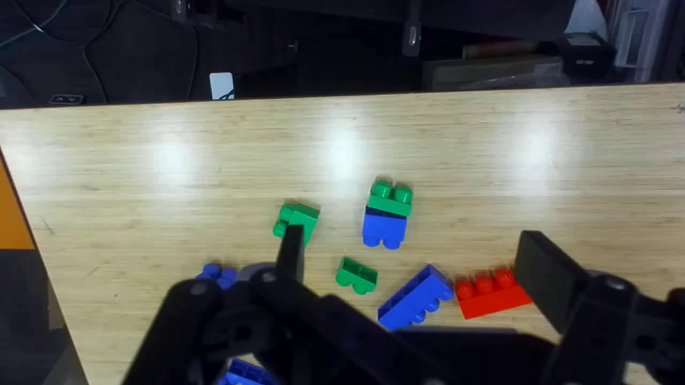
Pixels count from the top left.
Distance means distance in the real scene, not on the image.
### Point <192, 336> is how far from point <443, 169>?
52.7 cm

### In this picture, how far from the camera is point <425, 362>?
7.5 cm

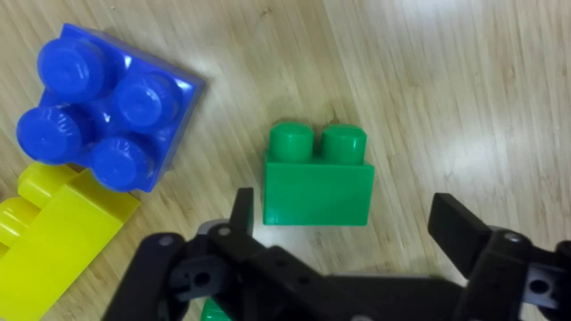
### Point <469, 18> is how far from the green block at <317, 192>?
14.1 cm

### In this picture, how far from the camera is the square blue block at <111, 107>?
15.2 cm

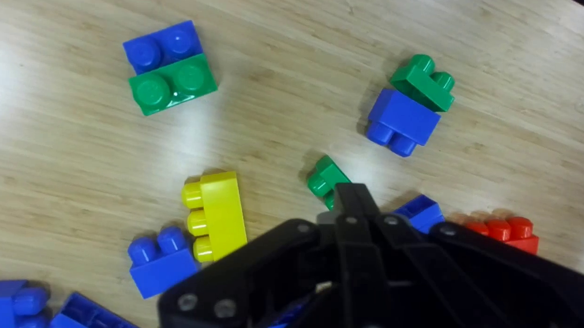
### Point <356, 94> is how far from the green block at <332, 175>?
9.4 cm

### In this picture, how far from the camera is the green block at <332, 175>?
36.4 cm

